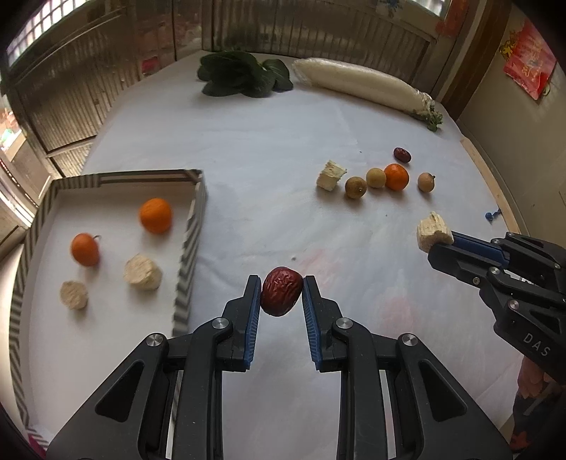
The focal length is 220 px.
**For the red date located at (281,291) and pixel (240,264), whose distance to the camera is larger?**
Pixel (240,264)

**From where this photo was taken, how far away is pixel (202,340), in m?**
0.068m

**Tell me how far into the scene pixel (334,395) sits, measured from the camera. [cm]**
13.3cm

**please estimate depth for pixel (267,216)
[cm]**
20.4cm

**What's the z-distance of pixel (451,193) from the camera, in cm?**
26.5cm

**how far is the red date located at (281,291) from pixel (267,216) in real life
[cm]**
10.5cm

